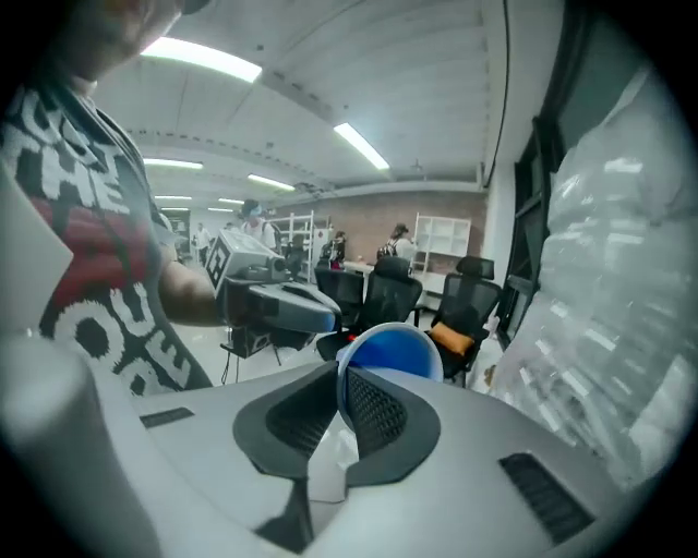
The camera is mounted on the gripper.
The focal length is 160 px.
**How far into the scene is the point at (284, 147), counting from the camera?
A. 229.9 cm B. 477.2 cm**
A

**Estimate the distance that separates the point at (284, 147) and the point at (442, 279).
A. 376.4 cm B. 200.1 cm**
A

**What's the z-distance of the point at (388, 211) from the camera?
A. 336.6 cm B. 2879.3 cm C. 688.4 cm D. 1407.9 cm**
A

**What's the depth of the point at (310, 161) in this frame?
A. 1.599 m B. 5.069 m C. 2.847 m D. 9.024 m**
C

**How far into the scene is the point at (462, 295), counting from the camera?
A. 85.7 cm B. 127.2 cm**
B

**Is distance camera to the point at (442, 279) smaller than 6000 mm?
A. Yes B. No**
A

